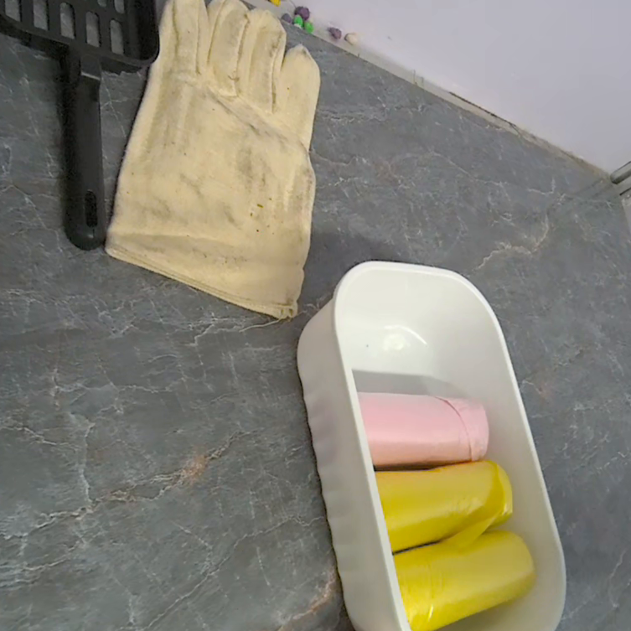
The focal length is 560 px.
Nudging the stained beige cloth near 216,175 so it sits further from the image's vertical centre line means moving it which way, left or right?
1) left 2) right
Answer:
1
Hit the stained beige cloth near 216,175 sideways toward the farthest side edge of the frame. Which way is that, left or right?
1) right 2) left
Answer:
1
